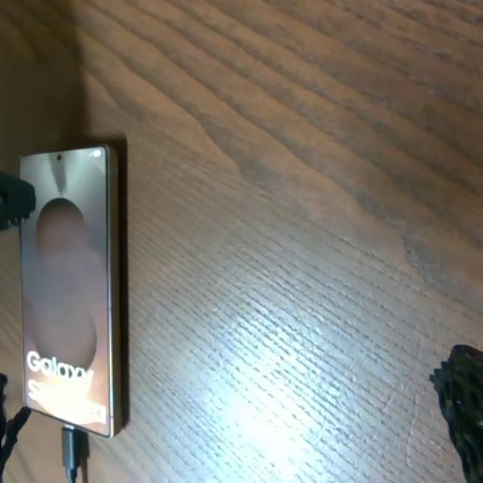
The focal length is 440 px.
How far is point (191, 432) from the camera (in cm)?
22.1
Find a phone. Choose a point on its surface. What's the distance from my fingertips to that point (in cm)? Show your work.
Where the fingertips would meet: pixel (206, 399), depth ≈ 9.5 cm
Phone: pixel (70, 230), depth ≈ 24.3 cm
Ahead = object depth − fingertip depth = 24.3 − 9.5 = 14.8 cm
Right of the fingertips ≈ -7.7 cm
Down from the fingertips ≈ -4.0 cm
Distance = √(ahead² + right² + down²) = √(14.8² + (-7.7)² + (-4.0)²) = 17.2 cm
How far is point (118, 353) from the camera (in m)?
0.24
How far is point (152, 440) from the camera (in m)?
0.23
